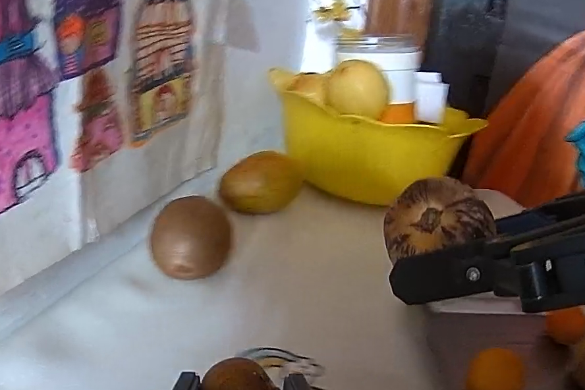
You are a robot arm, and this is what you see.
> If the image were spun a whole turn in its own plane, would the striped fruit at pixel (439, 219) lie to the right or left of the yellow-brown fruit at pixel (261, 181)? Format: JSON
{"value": "right"}
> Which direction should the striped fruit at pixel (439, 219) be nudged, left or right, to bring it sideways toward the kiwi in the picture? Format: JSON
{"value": "left"}
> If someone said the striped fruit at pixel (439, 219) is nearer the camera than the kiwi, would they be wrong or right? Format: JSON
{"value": "right"}
